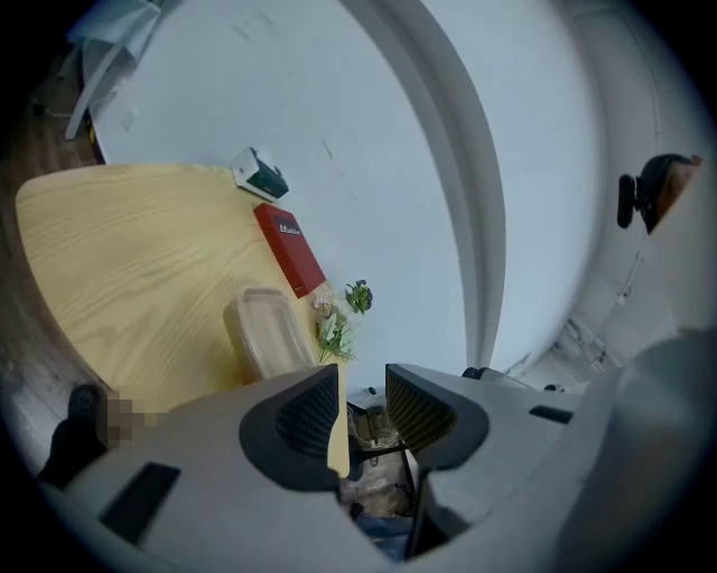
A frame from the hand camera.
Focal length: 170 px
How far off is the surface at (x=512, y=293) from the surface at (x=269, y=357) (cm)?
about 111.4 cm
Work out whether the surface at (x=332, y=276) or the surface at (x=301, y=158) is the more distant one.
the surface at (x=332, y=276)
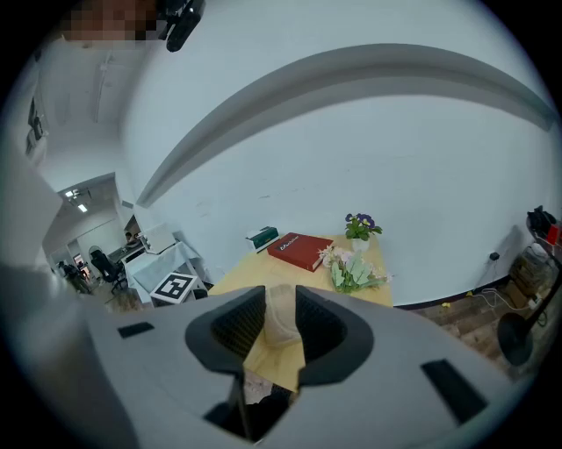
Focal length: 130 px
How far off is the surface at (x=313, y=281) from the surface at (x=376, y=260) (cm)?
about 22.6 cm
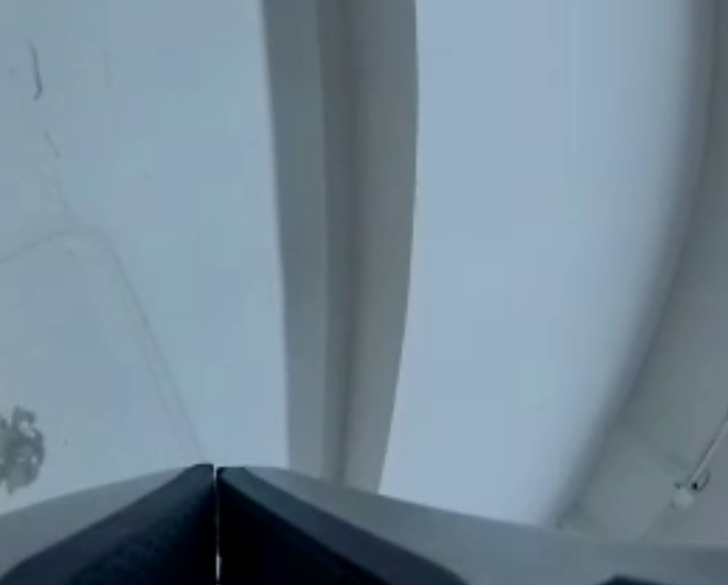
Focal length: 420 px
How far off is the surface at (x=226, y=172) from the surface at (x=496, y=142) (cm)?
about 44.5 cm
